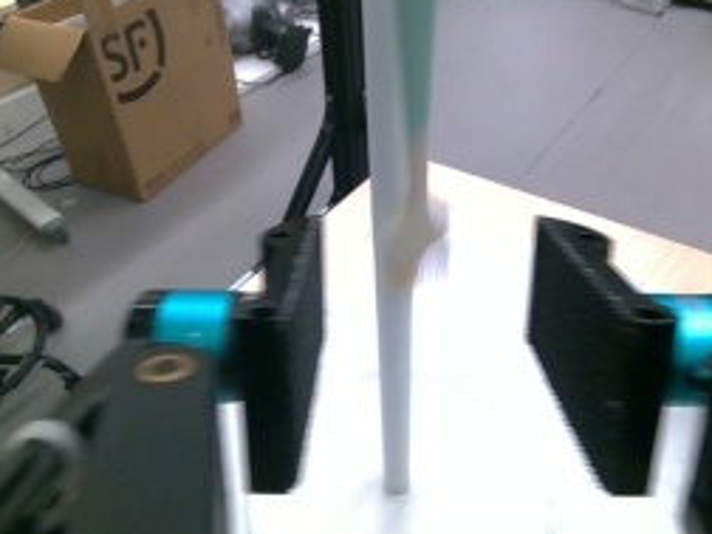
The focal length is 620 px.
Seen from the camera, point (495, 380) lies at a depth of 1.7ft.
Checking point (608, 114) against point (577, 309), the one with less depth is point (577, 309).
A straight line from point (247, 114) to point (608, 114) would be 4.2ft long.
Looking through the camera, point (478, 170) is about 6.1ft away.
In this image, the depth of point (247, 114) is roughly 7.2ft.
